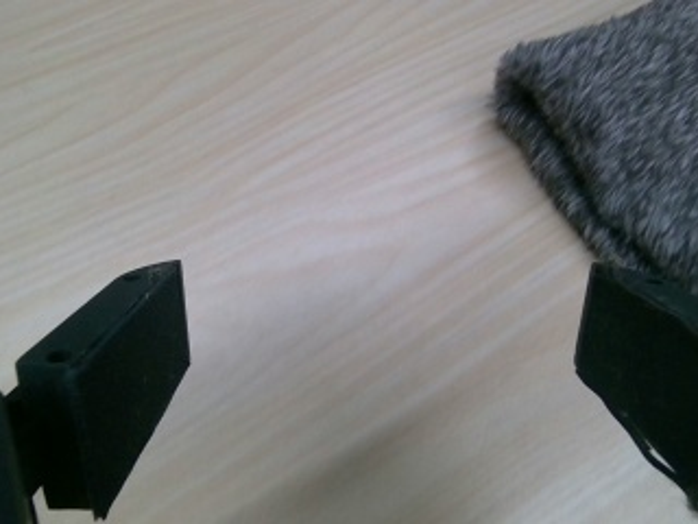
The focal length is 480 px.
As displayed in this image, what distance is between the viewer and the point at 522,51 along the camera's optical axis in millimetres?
181

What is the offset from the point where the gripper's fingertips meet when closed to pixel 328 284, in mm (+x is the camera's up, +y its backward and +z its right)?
(-1, -62, -15)

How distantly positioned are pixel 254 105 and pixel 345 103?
0.137ft

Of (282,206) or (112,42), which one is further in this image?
(112,42)

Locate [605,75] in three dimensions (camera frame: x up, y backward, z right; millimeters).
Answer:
(68, -174, 94)

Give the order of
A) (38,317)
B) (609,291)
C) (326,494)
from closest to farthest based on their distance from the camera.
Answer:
(609,291) → (326,494) → (38,317)

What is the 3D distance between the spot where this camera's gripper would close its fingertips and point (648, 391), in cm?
5.7

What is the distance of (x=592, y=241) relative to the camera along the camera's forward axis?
179mm

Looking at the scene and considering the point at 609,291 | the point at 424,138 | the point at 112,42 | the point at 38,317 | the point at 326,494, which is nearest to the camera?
the point at 609,291

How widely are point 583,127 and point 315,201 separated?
0.341 feet

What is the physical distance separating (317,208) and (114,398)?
128mm

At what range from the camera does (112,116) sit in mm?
213

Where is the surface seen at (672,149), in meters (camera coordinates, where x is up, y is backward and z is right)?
(0.040, -0.169, 0.115)

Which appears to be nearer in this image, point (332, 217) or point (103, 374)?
point (103, 374)

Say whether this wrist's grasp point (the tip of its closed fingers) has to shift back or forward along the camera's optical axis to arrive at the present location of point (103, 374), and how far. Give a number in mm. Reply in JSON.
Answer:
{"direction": "back", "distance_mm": 46}

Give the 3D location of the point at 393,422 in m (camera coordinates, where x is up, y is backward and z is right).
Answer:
(-0.052, -0.154, 0.014)

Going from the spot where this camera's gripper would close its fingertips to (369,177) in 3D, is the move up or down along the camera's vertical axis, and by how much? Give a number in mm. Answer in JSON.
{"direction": "up", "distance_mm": 42}

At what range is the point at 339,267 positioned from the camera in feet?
0.584

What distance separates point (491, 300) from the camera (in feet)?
0.564

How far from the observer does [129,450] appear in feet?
0.244

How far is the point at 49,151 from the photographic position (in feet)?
0.672

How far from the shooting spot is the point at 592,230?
0.178m

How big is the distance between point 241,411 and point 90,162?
12.8 centimetres

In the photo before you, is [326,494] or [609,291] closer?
[609,291]

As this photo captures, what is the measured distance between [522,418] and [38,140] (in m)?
0.227

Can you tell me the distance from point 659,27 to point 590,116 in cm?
4.9

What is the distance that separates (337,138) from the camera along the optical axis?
20.5cm
